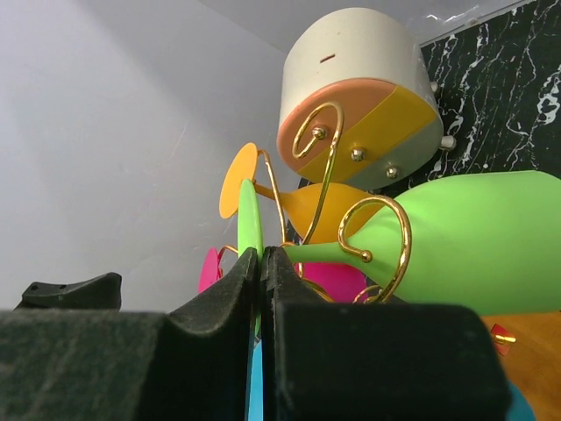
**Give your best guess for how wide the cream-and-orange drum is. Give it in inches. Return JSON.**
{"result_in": 9.1}

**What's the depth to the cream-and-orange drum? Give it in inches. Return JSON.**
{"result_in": 17.3}

